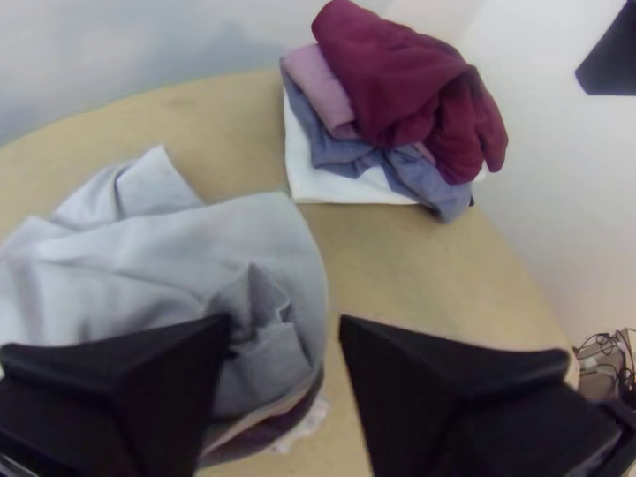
**What distance separates the crumpled grey cloth at 146,264 from the camera? (Unit: millimeters) Format: JSON**
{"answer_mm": 121}

**does the spot at 374,131 sit further than 100mm away from the lens
Format: JSON**
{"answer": true}

**For this image, determine the depth of the spot at 509,177. (Unit: millimeters) Format: JSON**
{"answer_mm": 1366}

**What's the camera depth reading for the spot at 334,159? (Unit: millimeters) Format: JSON**
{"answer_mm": 259}

**how far is it the spot at 187,124 to the crumpled grey cloth at 146,264
(Unit: millimeters) Format: JSON**
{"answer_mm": 212}

**Work out how far the spot at 58,105 is from the spot at 334,159. (Unit: millimeters) Format: JSON**
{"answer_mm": 322}

**how far the spot at 38,119 from the spot at 303,113
(Unit: millimeters) Format: JSON**
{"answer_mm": 306}

